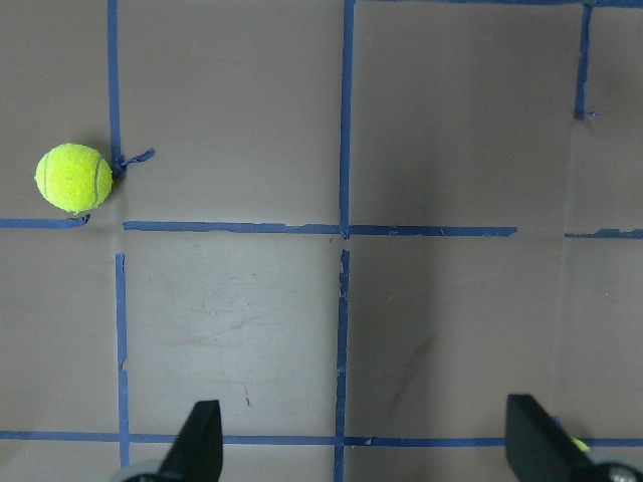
The camera is separated from the spot at (322, 163) by 49 centimeters.
The spot at (164, 383) appears at a camera distance of 51 centimeters.
The z-distance from the camera to the spot at (261, 172) is 49 centimeters.
The camera depth at the spot at (141, 26) is 47 centimeters.
The spot at (117, 390) appears at a camera distance of 52 centimeters.
The actual distance between the spot at (141, 26) and the spot at (434, 171) is close to 34 centimeters.
The spot at (434, 171) sits 49 centimeters from the camera.
A string stretched from the spot at (322, 163) to the spot at (164, 383) would measure 30 centimeters.
